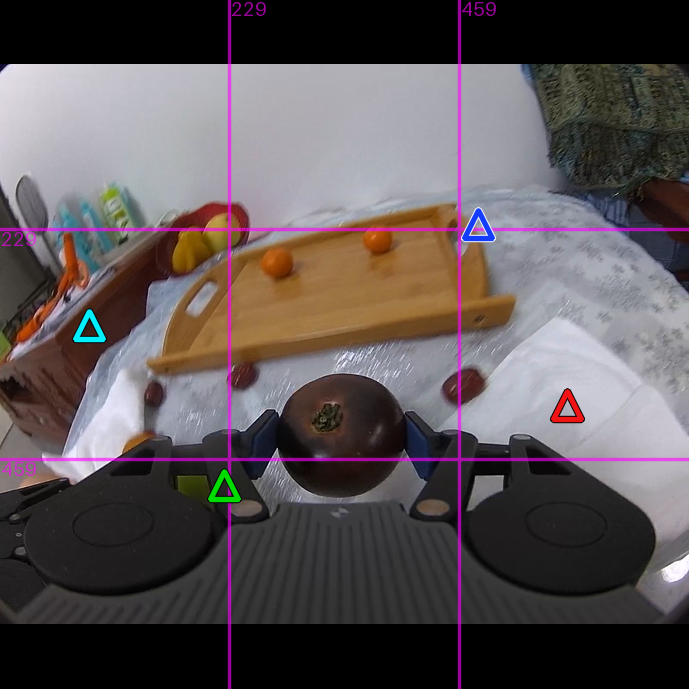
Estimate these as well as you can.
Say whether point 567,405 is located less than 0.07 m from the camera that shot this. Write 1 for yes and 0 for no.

0

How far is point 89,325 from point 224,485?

0.588 m

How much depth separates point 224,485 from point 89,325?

0.391 m

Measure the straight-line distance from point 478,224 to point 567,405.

0.310 m

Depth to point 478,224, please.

0.397 m

